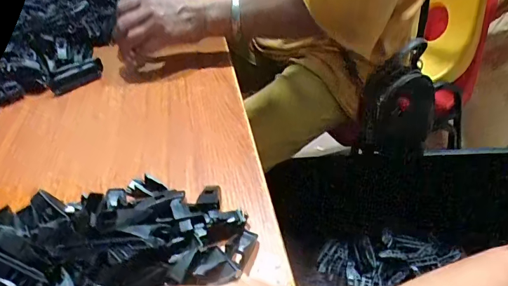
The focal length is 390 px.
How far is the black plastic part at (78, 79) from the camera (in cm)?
56.0
